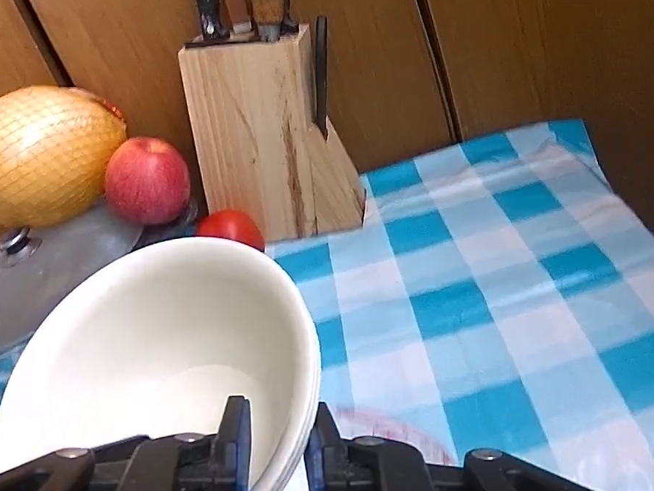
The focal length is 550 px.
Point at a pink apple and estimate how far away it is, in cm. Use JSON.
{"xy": [146, 180], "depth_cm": 47.0}
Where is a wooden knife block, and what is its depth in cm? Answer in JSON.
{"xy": [267, 163], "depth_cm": 50.5}
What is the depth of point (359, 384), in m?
0.373
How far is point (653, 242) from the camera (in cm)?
36.5
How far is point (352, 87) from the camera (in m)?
0.546
